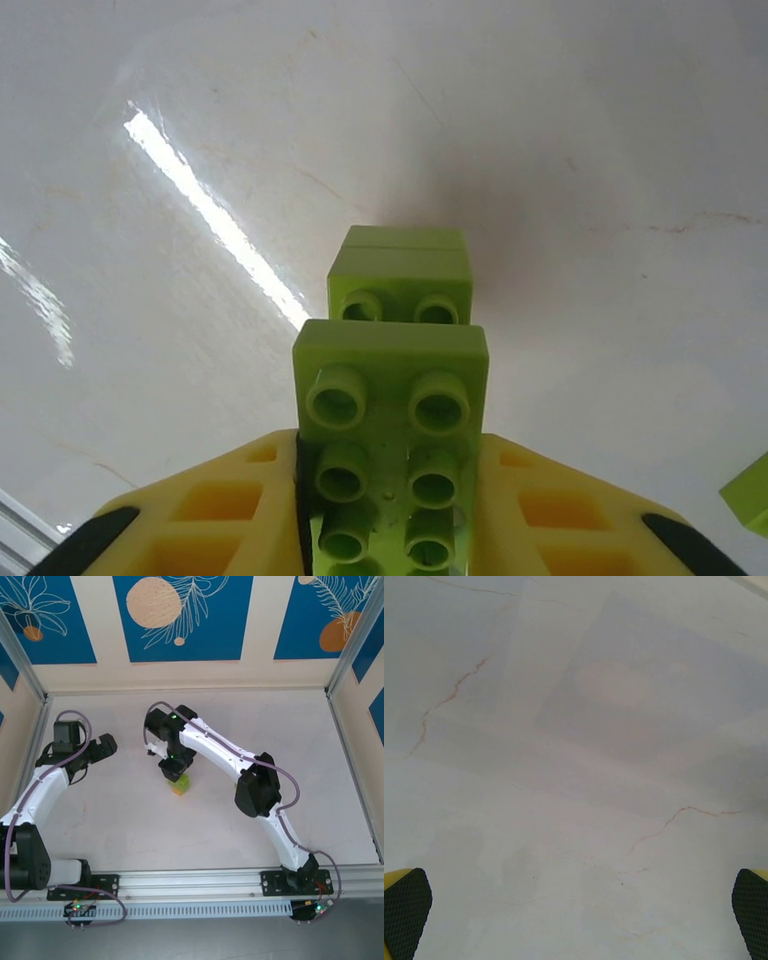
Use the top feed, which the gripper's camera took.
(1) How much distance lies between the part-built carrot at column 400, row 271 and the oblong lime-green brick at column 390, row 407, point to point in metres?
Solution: About 0.04 m
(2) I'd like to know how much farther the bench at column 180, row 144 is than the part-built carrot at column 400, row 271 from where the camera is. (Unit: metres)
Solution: About 0.06 m
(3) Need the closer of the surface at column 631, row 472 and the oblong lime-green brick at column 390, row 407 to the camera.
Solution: The oblong lime-green brick at column 390, row 407
